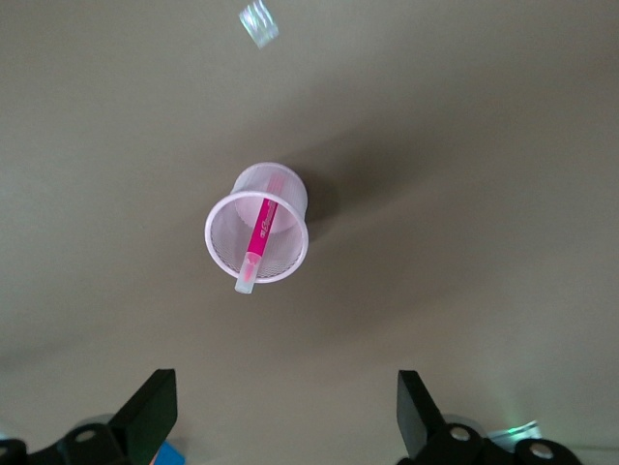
**Question:** Which way and how far, horizontally and vertically, to line the fingers up with the pink marker? Reply in plain English.
**Answer:** You point straight at the pink marker after moving 1.7 inches to the left and 0.8 inches up.

**Question:** Ignoring left-right and up-down, how far ahead of the fingers along the gripper's axis is the pink marker? Reply in plain English.
**Answer:** Only counting the approach direction, the pink marker is forward of the fingertip plane by 5.7 inches.

